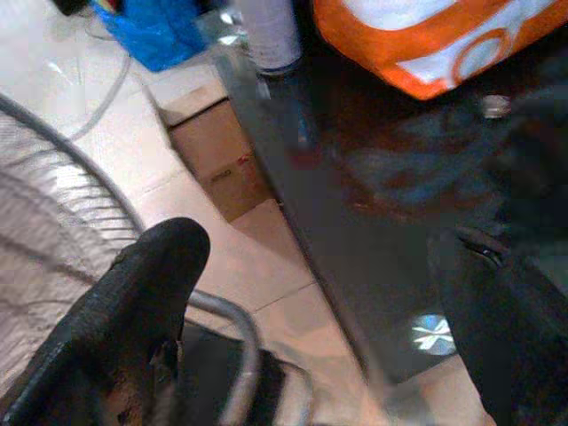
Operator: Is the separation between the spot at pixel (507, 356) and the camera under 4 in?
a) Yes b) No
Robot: a
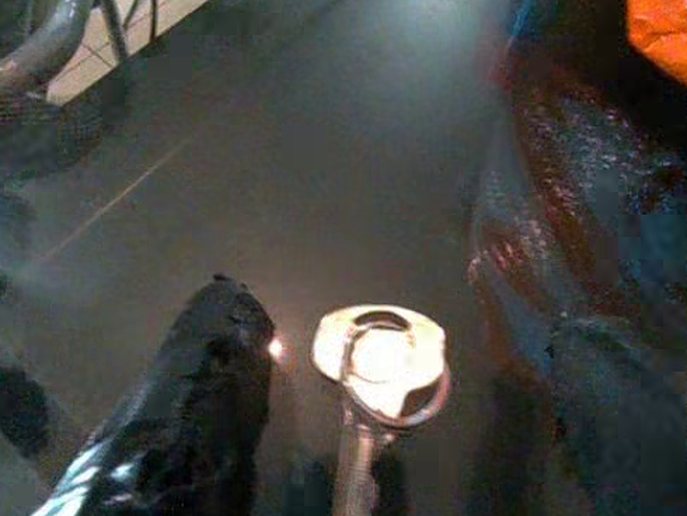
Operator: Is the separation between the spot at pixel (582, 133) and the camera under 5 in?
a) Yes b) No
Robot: b
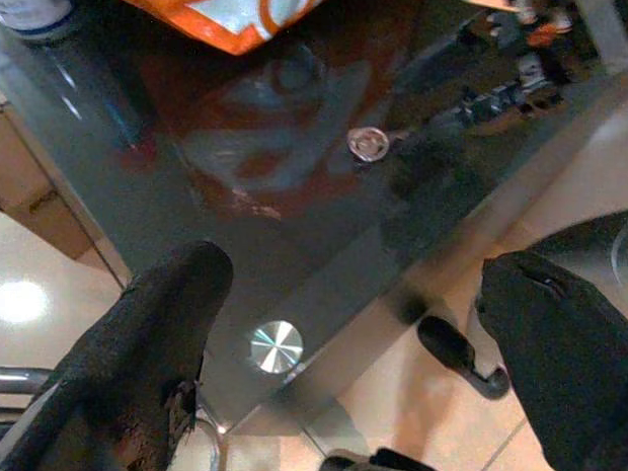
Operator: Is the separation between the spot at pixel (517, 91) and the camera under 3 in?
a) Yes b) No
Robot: b
